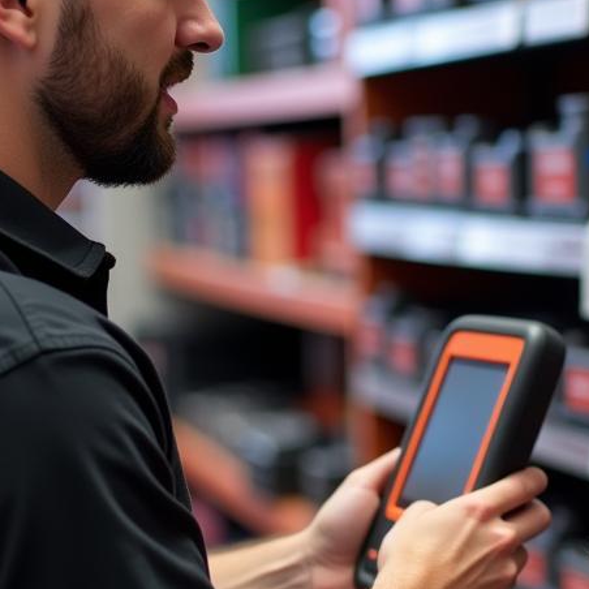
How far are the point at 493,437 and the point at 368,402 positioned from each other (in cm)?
170

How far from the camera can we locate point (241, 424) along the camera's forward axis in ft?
15.2

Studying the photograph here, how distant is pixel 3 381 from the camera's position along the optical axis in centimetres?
121

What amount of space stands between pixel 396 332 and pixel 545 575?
2.45 ft

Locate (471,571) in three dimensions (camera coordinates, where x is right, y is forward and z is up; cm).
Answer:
(17, 160, -27)

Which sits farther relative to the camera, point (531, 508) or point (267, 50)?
point (267, 50)

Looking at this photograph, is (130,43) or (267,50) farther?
(267,50)

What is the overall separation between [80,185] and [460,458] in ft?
18.7

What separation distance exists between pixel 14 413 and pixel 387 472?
842mm

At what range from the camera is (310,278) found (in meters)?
4.13

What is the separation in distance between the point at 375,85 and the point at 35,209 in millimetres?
2075

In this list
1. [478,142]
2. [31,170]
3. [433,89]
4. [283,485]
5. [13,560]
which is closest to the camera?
[13,560]

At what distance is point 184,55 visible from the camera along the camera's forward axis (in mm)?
1582

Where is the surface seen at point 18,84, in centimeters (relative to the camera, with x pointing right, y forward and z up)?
(-24, 144, 18)

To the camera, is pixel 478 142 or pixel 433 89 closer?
pixel 478 142

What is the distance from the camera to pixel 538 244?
100.0 inches

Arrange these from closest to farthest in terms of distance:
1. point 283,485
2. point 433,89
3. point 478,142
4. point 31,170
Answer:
point 31,170 → point 478,142 → point 433,89 → point 283,485

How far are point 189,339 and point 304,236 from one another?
4.25 feet

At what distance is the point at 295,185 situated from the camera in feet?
13.9

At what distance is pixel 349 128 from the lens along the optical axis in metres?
3.60

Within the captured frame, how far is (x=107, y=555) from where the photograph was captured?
1.21 metres

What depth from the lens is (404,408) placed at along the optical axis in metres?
3.17

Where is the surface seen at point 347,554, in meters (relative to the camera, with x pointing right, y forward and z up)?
(0.06, 1.98, -0.32)
